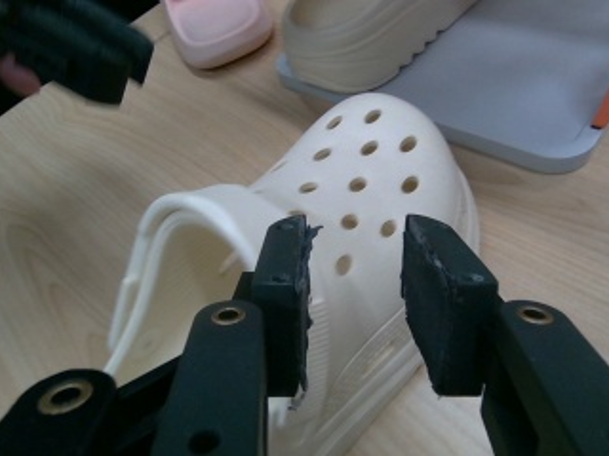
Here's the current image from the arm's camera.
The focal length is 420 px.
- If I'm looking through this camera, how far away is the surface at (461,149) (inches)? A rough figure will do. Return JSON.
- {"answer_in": 10}
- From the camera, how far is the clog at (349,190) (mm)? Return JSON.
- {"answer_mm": 173}
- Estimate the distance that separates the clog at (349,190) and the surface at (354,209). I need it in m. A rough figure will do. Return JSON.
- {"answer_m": 0.01}
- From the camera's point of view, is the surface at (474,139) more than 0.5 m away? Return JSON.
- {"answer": false}
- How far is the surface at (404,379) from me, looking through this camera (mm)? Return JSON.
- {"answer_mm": 183}
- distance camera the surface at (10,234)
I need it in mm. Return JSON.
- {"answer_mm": 328}
